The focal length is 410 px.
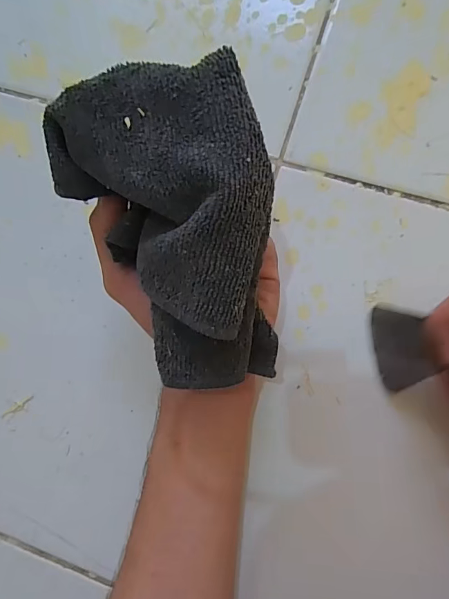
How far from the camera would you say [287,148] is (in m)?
0.28

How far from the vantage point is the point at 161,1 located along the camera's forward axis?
0.995 ft

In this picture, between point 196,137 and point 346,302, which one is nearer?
point 196,137

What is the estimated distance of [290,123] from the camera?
28.3cm

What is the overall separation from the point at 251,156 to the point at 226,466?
166 mm

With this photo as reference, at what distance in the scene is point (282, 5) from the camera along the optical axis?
0.954ft

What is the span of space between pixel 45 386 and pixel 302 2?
0.33 m

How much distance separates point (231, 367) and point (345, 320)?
4.13 inches

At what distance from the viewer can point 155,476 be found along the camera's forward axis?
0.24 m

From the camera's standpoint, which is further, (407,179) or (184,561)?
(407,179)

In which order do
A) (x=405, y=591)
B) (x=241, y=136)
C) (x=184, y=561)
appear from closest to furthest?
(x=241, y=136)
(x=184, y=561)
(x=405, y=591)

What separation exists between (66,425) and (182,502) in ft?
0.34

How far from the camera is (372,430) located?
26.0 centimetres

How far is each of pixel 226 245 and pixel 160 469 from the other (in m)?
0.15

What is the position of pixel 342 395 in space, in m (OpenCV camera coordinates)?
(0.076, 0.062, 0.264)

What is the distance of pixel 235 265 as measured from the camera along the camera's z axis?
0.537 ft

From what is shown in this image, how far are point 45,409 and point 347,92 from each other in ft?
0.98

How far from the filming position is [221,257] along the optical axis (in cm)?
16.0

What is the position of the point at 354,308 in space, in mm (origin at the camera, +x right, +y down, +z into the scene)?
(84, 6, 266)

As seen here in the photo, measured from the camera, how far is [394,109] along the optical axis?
10.85 inches

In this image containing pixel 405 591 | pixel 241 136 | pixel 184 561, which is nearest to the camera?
pixel 241 136

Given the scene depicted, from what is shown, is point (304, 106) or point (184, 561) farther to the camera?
point (304, 106)

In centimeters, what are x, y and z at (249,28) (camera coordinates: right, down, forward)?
(1.7, -19.2, 29.1)
